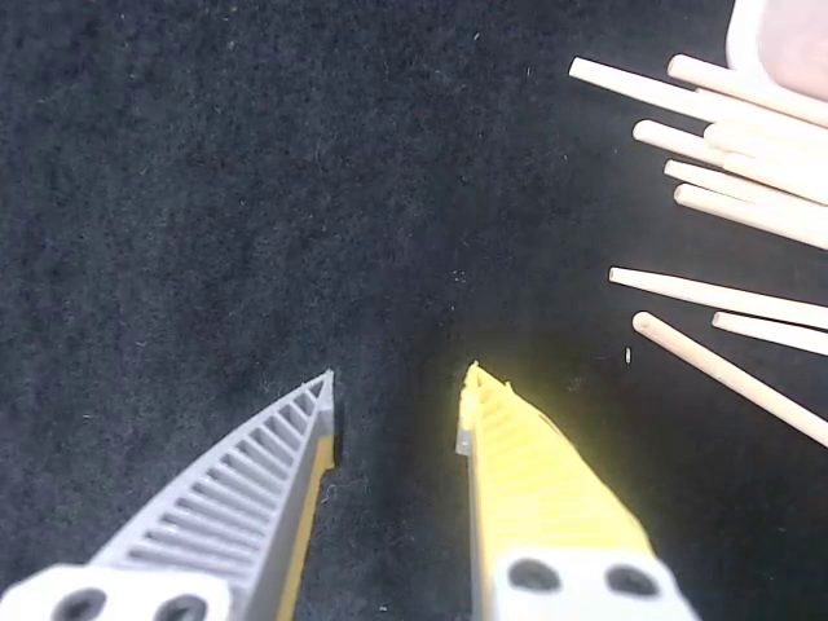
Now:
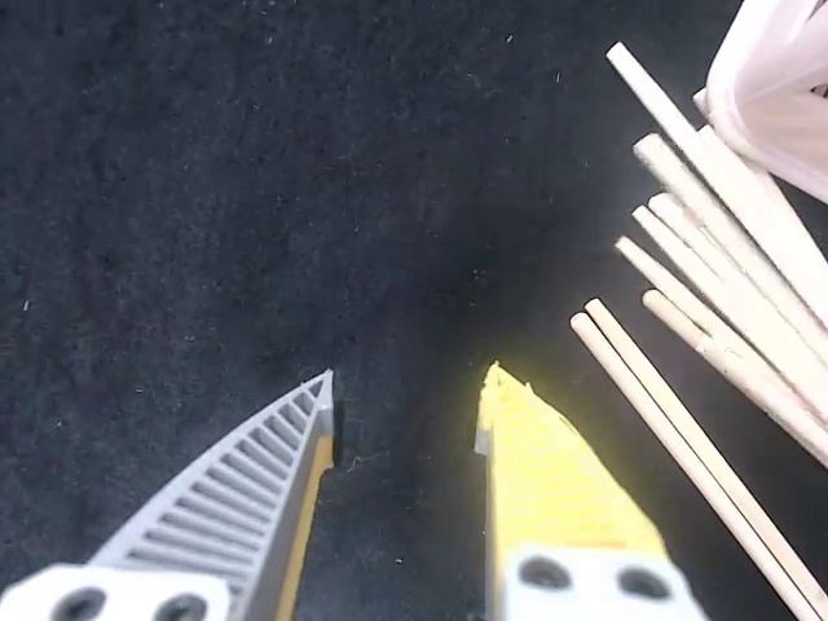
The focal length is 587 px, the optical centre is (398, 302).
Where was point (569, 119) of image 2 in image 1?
[543, 112]
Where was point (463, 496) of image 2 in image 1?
[454, 527]
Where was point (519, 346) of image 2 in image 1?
[506, 351]
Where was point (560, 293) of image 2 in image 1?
[547, 292]
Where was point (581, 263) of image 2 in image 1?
[567, 259]
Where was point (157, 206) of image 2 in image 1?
[112, 214]
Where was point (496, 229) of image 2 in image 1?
[473, 227]
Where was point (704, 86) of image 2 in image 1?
moved
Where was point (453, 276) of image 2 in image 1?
[430, 277]
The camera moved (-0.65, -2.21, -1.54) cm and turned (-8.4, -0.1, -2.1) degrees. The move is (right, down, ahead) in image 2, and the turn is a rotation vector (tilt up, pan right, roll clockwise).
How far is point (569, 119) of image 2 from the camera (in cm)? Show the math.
In image 1: (543, 112)
Lens distortion: small
Corrected for the turn = (543, 112) rotated by (8.4, 0.1, 2.1) degrees = (562, 17)
Disparity in y = 17 − 119 = -102 px
Pixels from centre = 17 − 302 = -285 px
Depth = (focal length × move down − pixels from centre × move ahead) ÷ disparity = (587 × (-2.21) − (-285) × (-1.54)) ÷ (-102) = (-1297.27 − 438.9) ÷ (-102) = -1736.17 ÷ (-102) = 17.0 cm
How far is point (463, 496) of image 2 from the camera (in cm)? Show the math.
In image 1: (454, 527)
Lens distortion: small
Corrected for the turn = (454, 527) rotated by (8.4, 0.1, 2.1) degrees = (446, 435)
Disparity in y = 435 − 496 = -61 px
Pixels from centre = 435 − 302 = 133 px
Depth = (focal length × move down − pixels from centre × move ahead) ÷ disparity = (587 × (-2.21) − 133 × (-1.54)) ÷ (-61) = (-1297.27 − (-204.82)) ÷ (-61) = -1092.45 ÷ (-61) = 17.9 cm
